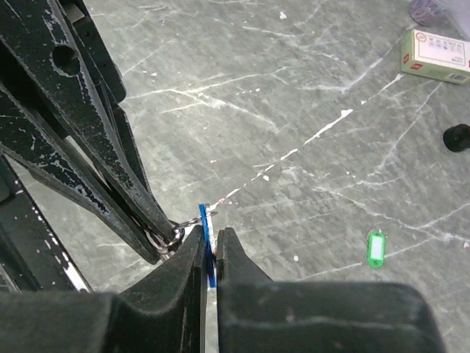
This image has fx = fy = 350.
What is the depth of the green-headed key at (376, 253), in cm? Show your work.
Real size: about 5.1 cm
Edges: (376, 230), (376, 268)
Size in pixels = 268 - 230 = 38 px
Distance = focal length * real size / size in pixels = 350 * 5.1 / 38 = 47.0 cm
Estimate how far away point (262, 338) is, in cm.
3.1
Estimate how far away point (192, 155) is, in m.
0.45
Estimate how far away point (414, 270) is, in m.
0.48
